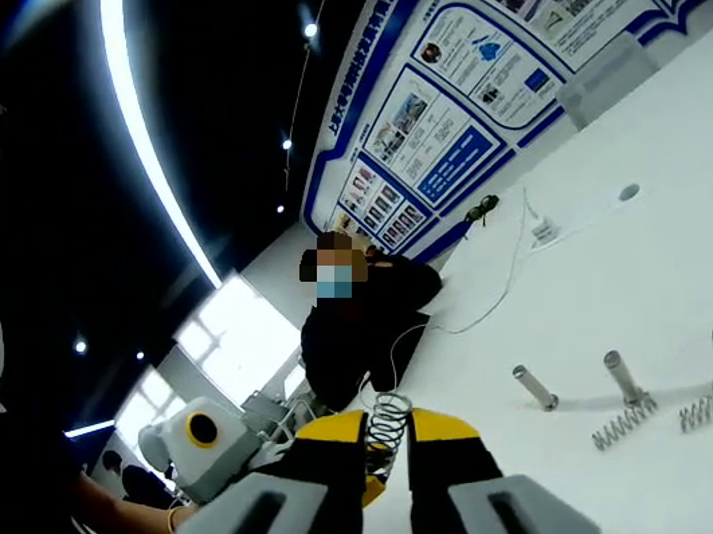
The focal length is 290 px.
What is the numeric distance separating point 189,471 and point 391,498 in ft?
0.79

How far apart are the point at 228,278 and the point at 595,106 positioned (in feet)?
16.85

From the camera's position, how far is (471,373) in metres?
0.34

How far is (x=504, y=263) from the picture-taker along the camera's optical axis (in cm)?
51.6

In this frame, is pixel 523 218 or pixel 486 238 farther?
pixel 486 238

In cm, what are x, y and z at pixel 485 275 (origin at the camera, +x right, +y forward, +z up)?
(27.4, 55.8, -1.7)

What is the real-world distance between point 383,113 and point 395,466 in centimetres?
279.2

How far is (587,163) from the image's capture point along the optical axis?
0.45 metres

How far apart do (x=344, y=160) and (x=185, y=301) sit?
3.49 metres

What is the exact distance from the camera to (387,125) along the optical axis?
2.54 metres

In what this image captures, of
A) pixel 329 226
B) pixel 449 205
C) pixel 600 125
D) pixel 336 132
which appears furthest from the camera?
pixel 329 226

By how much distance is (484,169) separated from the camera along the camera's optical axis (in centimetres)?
221.5

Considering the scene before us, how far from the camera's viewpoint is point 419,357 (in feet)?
1.77

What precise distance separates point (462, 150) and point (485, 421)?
2.45 meters

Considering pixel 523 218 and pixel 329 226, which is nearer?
pixel 523 218

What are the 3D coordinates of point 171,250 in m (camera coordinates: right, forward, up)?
(-2.548, 3.260, 0.250)

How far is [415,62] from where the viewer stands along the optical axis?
6.031 feet

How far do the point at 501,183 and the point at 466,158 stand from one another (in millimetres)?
381

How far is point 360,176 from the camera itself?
3358 mm

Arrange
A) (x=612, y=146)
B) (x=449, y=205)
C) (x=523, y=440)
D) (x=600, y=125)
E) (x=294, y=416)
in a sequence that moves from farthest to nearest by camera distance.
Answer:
(x=449, y=205)
(x=294, y=416)
(x=600, y=125)
(x=612, y=146)
(x=523, y=440)

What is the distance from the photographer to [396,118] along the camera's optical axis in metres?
2.41

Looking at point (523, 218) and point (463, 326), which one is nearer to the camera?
point (463, 326)

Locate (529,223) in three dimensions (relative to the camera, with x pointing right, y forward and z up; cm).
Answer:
(38.3, 54.0, 10.2)
